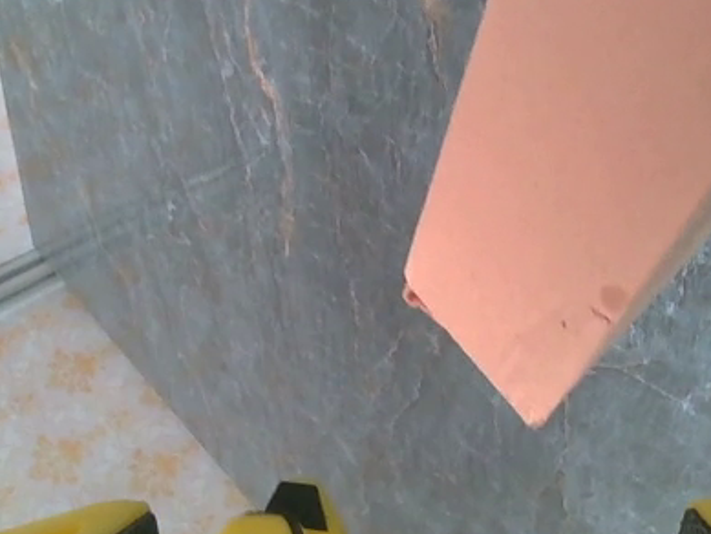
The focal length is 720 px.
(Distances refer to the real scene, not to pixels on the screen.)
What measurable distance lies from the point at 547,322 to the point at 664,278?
0.022 meters

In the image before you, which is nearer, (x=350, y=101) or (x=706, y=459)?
(x=706, y=459)

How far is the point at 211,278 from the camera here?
1.569 feet

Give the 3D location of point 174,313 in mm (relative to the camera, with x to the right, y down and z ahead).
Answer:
(-138, 36, 562)

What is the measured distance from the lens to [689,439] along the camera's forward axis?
0.246 meters

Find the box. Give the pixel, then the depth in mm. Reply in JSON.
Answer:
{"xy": [644, 105], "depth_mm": 89}

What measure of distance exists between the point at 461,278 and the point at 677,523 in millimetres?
202

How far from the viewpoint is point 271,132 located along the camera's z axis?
34.3 centimetres

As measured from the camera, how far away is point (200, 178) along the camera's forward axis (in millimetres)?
419

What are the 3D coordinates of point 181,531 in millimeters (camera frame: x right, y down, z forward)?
(-168, 258, 712)

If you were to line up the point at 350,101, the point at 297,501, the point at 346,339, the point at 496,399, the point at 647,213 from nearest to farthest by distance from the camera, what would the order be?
the point at 647,213 → the point at 297,501 → the point at 350,101 → the point at 496,399 → the point at 346,339

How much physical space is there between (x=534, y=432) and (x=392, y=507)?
0.171 m

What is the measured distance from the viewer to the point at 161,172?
454mm

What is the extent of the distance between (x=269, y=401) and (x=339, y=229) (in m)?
0.209

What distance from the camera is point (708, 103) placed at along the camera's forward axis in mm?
83

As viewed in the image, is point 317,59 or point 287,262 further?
point 287,262

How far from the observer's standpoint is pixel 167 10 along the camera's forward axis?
357 millimetres

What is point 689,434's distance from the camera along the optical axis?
24.5 cm
